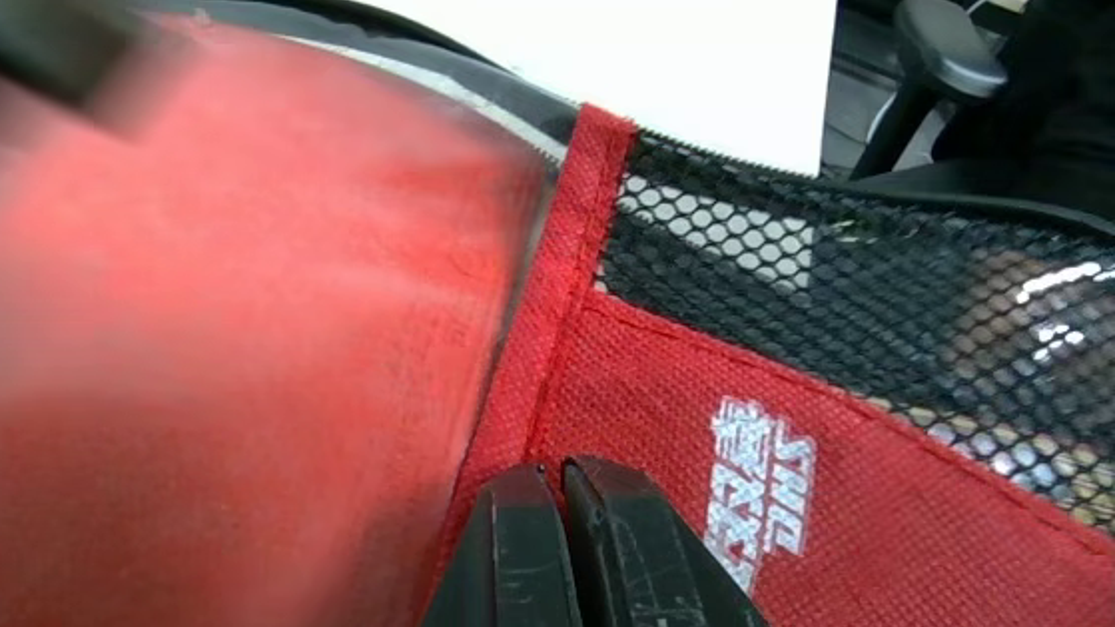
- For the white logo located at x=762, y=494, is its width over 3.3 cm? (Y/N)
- N.
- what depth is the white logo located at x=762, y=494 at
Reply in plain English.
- It's about 11.3 cm away.
